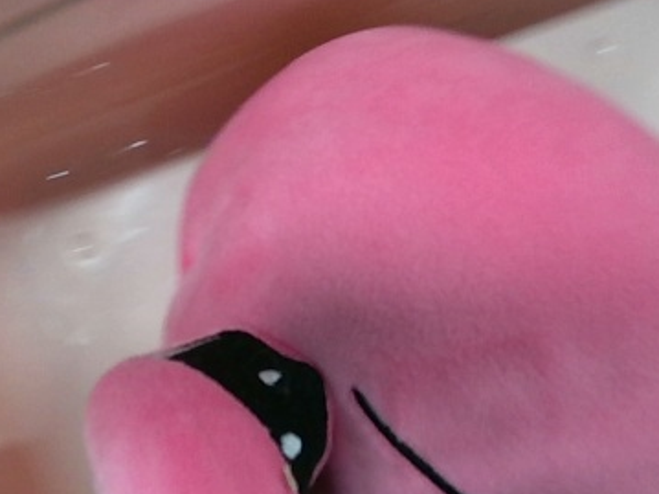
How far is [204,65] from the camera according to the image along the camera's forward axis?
0.225 m

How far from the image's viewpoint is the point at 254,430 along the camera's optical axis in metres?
0.125

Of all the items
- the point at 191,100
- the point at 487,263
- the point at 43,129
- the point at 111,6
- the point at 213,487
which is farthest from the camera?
the point at 191,100

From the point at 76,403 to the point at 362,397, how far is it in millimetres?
133

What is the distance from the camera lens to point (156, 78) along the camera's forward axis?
21.9cm

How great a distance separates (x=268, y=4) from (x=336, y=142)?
50 mm

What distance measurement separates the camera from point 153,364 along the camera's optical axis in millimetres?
130

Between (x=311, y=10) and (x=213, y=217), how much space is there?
0.258 ft

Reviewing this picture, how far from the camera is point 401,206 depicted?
0.182 metres

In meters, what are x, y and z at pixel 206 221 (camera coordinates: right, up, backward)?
(-0.033, 0.007, -0.189)

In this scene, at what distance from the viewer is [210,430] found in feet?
0.392

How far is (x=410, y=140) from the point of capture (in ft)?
0.605

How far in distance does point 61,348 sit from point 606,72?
0.749 feet

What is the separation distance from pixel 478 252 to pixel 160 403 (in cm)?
9.5

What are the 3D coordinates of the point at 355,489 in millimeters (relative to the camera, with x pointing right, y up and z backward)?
(6, -58, -171)

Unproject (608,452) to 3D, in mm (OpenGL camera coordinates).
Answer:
(69, -51, -177)

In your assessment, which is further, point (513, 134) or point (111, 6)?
point (513, 134)

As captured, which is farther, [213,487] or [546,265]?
[546,265]

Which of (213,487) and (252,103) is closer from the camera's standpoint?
(213,487)

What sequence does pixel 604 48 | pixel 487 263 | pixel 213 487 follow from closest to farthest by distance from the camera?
1. pixel 213 487
2. pixel 487 263
3. pixel 604 48

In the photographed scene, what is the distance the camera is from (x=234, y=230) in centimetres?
18.2

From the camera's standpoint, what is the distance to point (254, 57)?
0.784ft

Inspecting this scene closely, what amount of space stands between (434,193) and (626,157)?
5.6 cm
